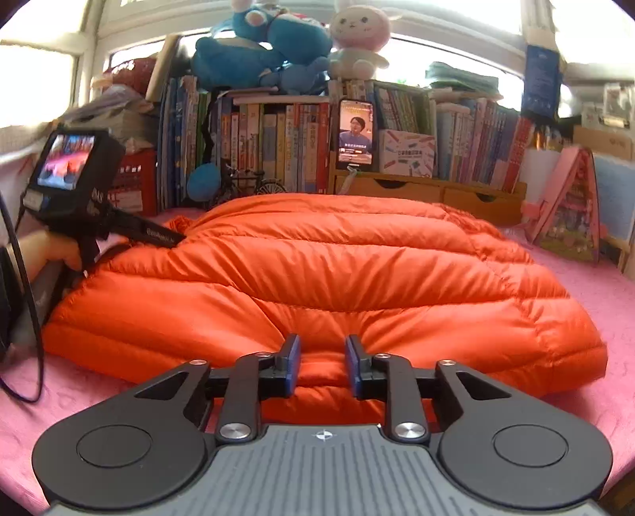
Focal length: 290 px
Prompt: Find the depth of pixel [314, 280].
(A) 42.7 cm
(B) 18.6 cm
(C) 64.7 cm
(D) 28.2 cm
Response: (B)

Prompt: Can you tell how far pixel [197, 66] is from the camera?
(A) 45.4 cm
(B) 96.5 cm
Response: (A)

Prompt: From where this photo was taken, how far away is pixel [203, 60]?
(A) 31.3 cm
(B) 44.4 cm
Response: (B)

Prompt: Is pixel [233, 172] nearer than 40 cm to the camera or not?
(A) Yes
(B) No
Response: (B)

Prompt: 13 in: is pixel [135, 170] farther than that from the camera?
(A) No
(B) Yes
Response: (B)

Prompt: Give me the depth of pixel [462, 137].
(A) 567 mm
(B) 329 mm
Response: (A)

